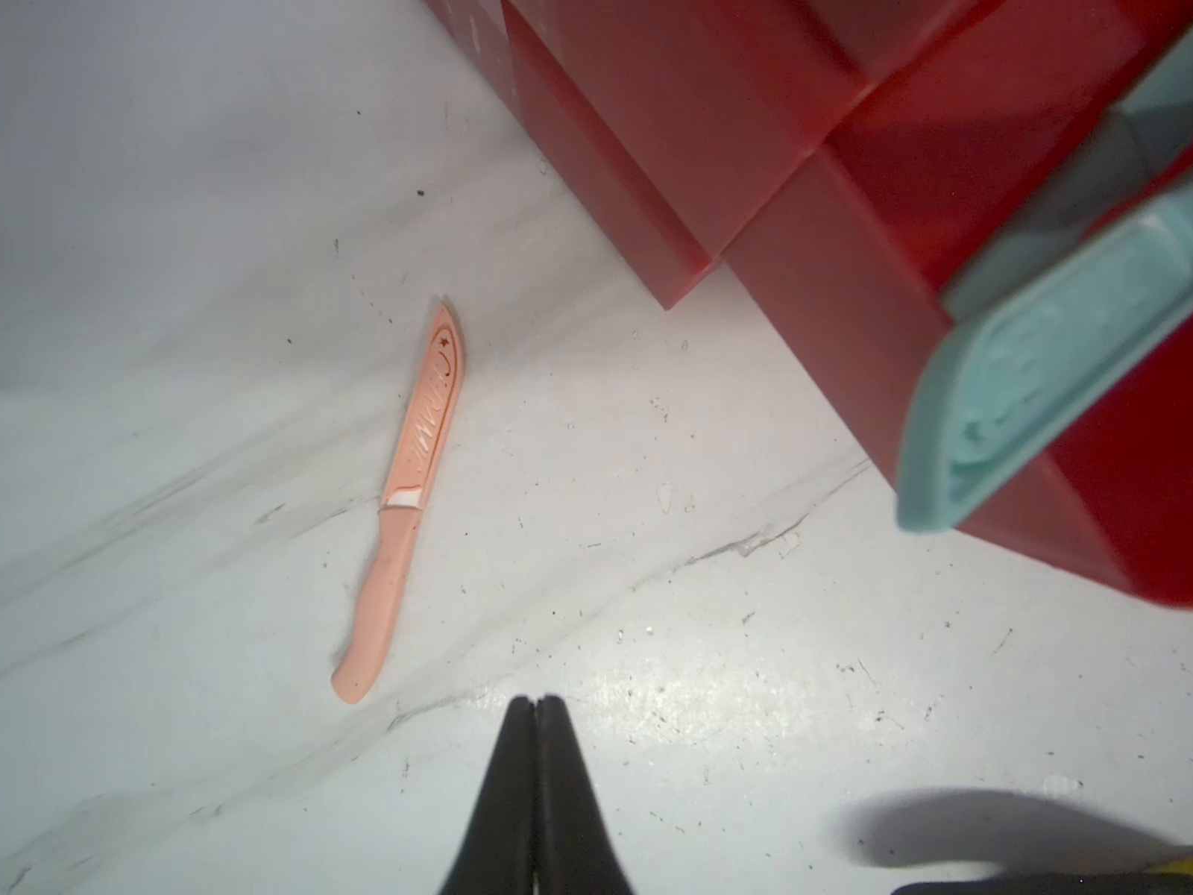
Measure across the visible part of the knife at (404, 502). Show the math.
Real size: about 16.8 cm
Opposite edges: (349, 702), (455, 322)
Size in the image = sqrt((455 - 349)^2 + (702 - 322)^2) = 395 px
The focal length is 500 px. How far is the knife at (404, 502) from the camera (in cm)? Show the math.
Depth = focal length * real size / size in the image = 500 * 16.8 / 395 = 21.3 cm
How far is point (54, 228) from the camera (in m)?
0.238
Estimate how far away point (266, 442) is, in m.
0.234
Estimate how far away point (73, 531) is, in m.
0.245
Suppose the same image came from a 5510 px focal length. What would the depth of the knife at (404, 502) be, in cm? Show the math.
Depth = focal length * real size / size in the image = 5510 * 16.8 / 395 = 234.3 cm
